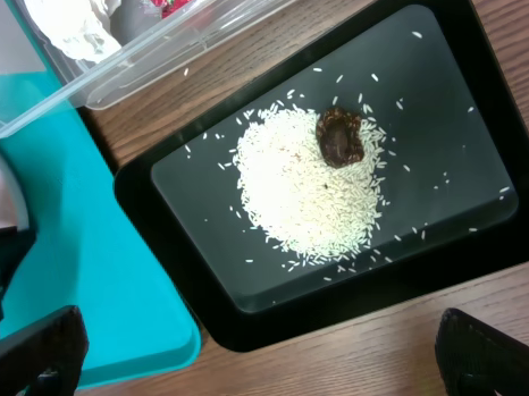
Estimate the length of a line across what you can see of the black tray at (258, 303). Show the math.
Physical span: about 19.3 cm
Edges: (279, 66), (384, 307)
Span in pixels = sqrt((384 - 279)^2 + (307 - 66)^2) = 263 px
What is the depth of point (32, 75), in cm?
27.0
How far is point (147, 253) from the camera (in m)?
0.35
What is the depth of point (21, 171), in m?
0.36
